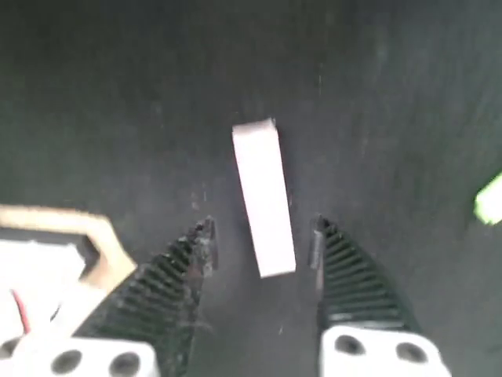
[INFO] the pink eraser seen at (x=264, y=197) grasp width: 2 centimetres
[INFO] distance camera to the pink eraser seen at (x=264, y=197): 15 centimetres
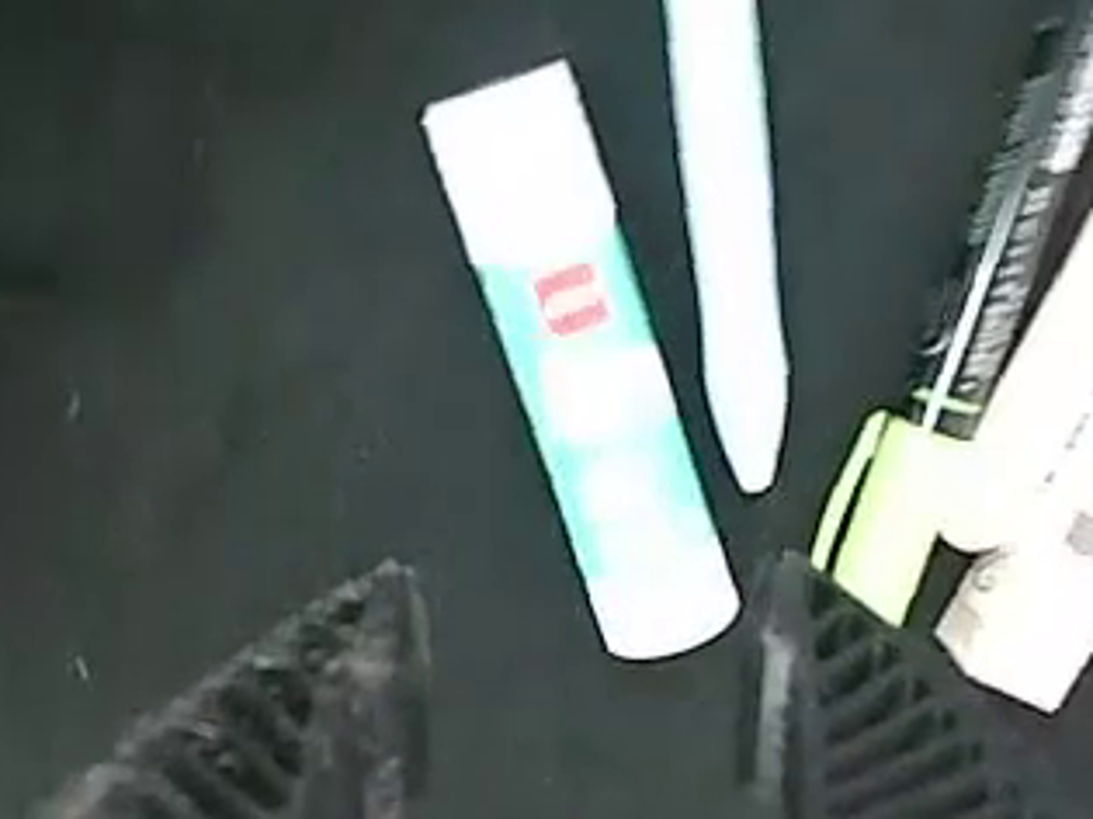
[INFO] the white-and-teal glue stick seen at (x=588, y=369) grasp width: 2 centimetres
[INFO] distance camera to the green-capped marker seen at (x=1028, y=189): 23 centimetres
